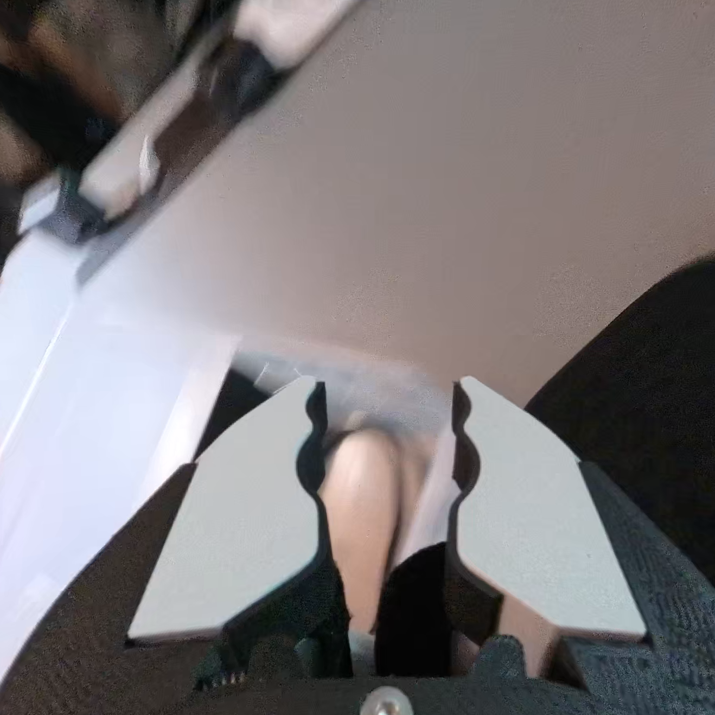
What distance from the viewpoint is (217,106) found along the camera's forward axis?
528mm

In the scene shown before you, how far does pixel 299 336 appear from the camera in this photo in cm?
36.5

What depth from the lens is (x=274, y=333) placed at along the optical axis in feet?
1.246

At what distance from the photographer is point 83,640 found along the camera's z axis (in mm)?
59

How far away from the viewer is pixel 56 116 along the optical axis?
6.178ft

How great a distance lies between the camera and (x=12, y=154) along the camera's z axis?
2.297 metres

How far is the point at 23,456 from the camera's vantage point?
316mm

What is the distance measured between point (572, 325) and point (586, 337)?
0.039 ft

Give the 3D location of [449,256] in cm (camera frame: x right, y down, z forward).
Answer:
(7.0, -6.9, 32.6)

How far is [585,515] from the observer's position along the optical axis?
0.239 ft

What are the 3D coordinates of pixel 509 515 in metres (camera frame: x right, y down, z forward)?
(0.028, 0.029, 0.074)

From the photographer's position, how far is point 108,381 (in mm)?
359

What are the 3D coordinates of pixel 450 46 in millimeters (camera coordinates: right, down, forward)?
(85, -265, 418)

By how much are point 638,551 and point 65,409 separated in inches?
14.69
